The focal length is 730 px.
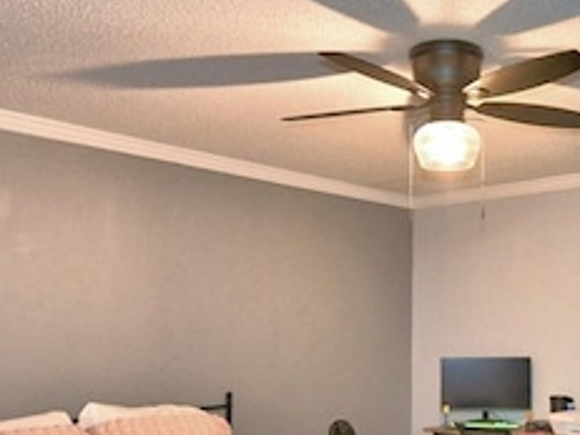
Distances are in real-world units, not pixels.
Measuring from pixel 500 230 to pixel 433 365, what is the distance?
3.82 feet

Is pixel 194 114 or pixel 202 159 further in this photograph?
pixel 202 159

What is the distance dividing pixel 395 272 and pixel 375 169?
3.56 feet

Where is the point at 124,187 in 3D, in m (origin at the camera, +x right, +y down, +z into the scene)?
(-0.84, -0.14, 4.30)

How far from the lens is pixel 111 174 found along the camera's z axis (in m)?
4.27

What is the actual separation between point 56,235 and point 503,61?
8.06 feet

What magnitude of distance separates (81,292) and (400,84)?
2.37 meters

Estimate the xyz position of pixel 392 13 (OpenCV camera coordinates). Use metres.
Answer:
(0.35, -0.64, 2.42)

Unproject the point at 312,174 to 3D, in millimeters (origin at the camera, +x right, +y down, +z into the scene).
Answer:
(182, -267, 4937)

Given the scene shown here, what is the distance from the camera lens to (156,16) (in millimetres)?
2629

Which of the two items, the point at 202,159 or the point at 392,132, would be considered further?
the point at 202,159

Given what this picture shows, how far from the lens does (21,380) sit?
3866 mm

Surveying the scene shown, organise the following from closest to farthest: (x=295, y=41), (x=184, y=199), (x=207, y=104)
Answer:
(x=295, y=41) → (x=207, y=104) → (x=184, y=199)

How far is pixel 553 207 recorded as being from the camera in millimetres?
4650

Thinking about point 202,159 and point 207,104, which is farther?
point 202,159

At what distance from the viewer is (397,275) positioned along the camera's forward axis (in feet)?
18.0

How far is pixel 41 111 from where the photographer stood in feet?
12.8

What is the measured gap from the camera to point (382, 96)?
11.0 feet

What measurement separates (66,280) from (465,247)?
2.65 metres

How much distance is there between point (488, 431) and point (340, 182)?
203 centimetres

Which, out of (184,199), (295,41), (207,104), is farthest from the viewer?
(184,199)

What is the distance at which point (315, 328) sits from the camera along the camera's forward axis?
4.96 meters

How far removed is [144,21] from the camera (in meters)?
2.68
